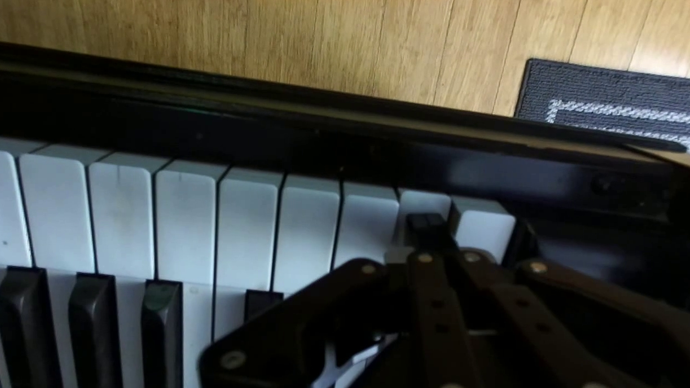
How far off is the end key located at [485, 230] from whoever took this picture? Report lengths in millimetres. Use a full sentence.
The camera is separated from the end key located at [485, 230] by 165 millimetres.
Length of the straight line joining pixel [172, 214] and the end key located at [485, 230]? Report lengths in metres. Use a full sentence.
Measured in 3D, the distance from pixel [172, 214] to the end key located at [485, 230] is 0.127 metres.
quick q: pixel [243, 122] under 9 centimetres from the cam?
no
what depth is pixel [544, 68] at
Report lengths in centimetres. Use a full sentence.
Pixel [544, 68] is at a depth of 88.5 centimetres.
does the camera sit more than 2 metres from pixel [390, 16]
no
